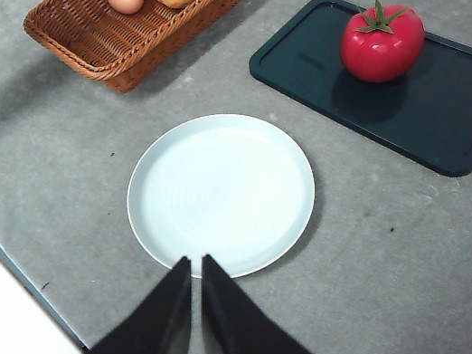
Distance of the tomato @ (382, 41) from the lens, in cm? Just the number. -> 40.2
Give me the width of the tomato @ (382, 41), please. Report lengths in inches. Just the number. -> 3.0
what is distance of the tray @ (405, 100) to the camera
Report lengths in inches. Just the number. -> 17.0
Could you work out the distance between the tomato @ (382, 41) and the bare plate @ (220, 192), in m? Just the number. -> 0.218
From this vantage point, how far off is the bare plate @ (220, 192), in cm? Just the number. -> 41.7
